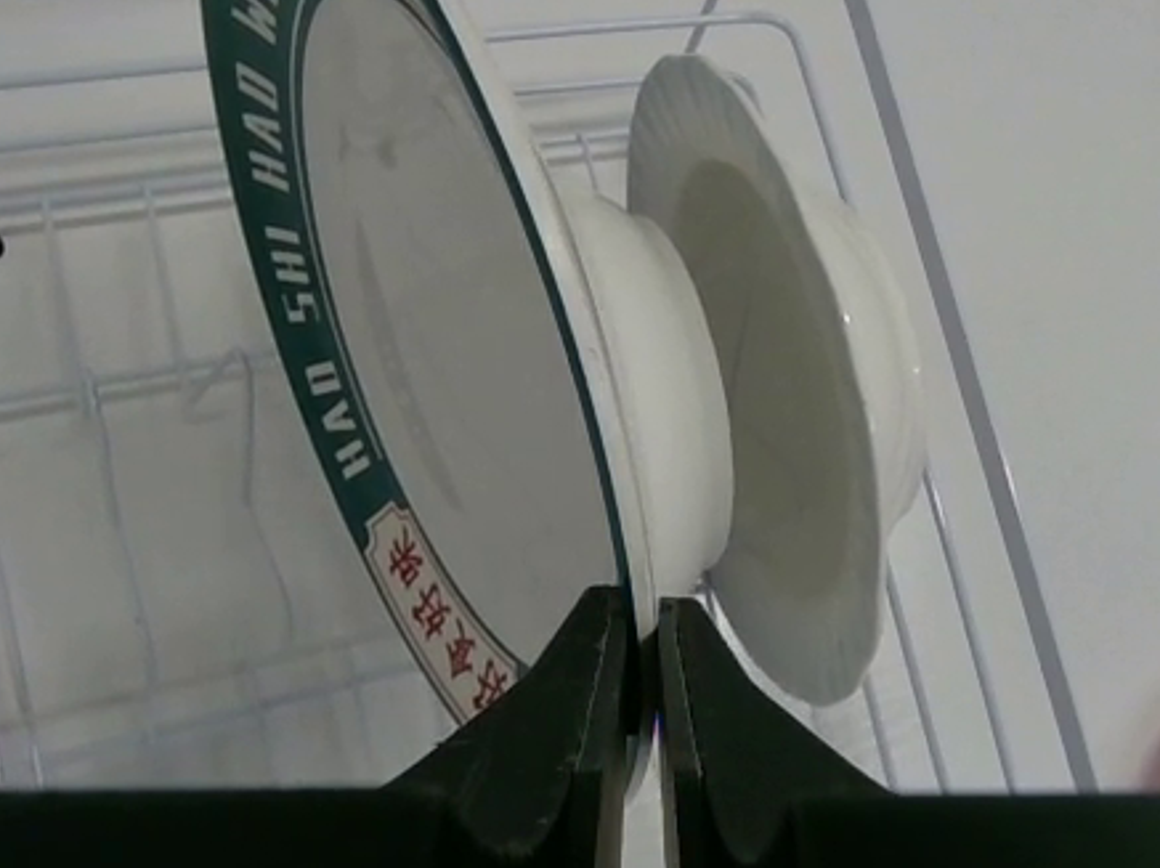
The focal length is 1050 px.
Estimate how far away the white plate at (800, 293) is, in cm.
24.0
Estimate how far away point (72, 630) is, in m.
0.327
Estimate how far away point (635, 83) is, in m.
0.414
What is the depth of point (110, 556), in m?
0.333
